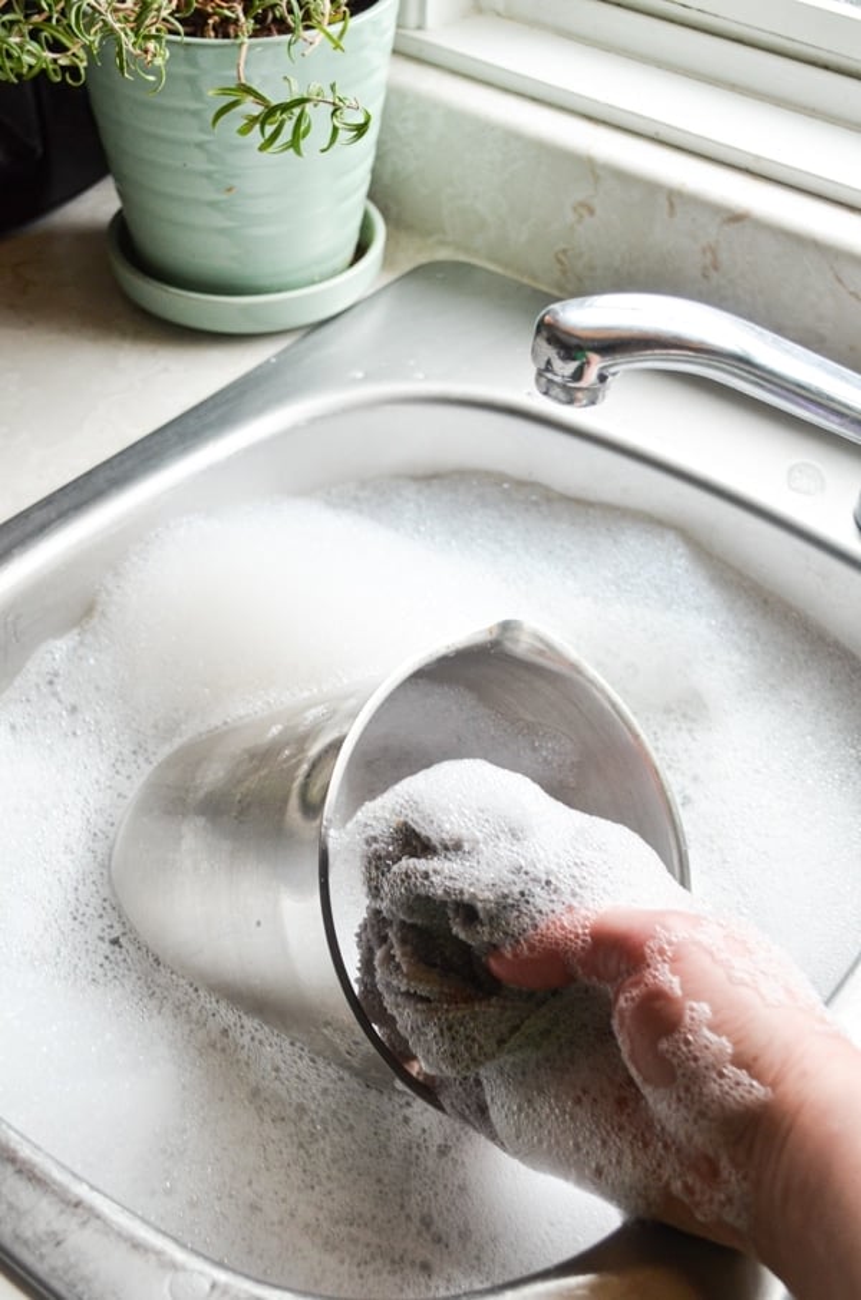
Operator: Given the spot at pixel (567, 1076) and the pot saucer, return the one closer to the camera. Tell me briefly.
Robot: Pretty sure it's the spot at pixel (567, 1076).
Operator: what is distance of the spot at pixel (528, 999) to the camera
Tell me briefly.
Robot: Maybe 708mm.
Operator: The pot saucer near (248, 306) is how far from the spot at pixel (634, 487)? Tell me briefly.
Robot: approx 195mm
